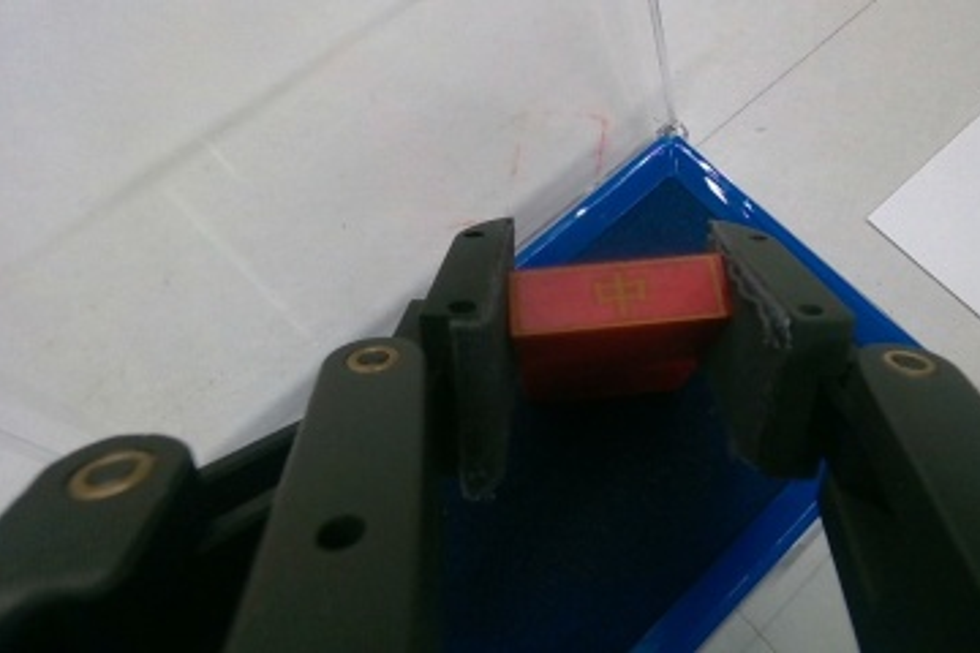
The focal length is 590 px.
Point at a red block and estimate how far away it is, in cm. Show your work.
Position in the image: (613, 322)
Edges: (515, 338), (724, 319)
Size in pixels = √((724 - 515)² + (338 - 319)²) = 210 px
True size ≈ 3.4 cm
Depth = focal length · true size / size in pixels = 590 · 3.4 / 210 = 9.6 cm
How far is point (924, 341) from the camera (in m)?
0.141
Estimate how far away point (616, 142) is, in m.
0.161
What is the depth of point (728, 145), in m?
0.160
